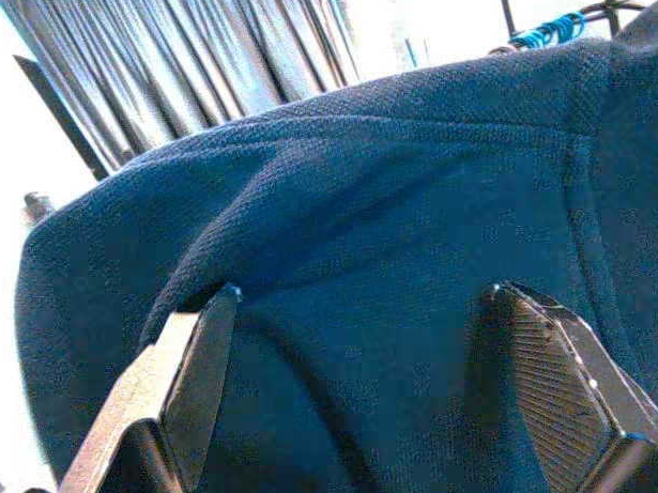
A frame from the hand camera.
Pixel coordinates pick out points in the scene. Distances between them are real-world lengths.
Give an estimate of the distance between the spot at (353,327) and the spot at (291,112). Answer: 2 inches
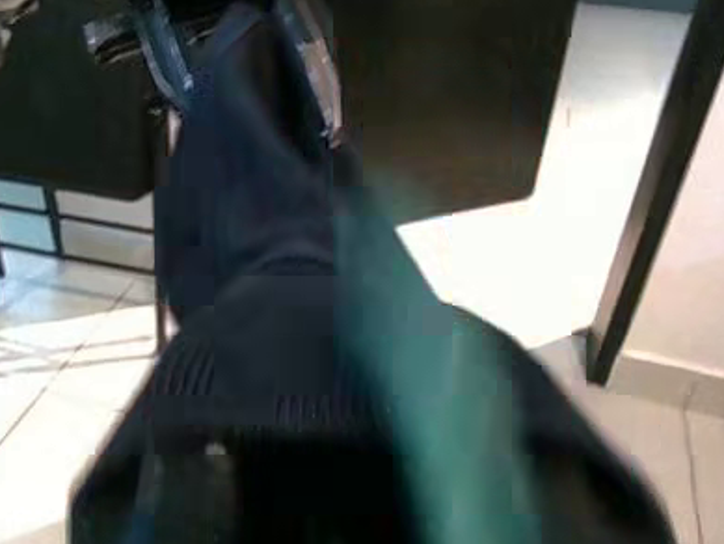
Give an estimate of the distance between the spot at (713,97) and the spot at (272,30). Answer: 37 inches
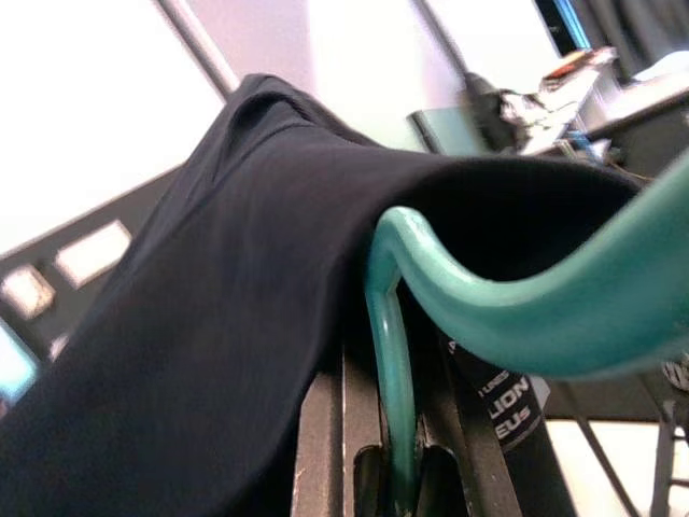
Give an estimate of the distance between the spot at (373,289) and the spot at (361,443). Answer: 1 inch
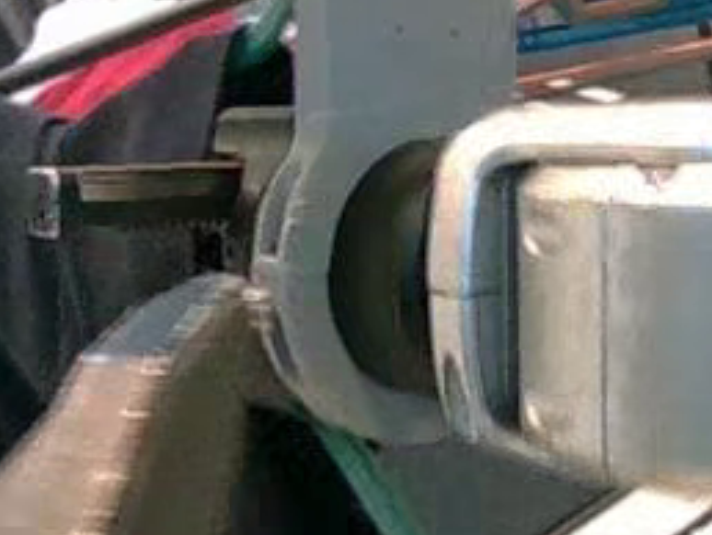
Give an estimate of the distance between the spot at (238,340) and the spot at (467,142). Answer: 3 inches
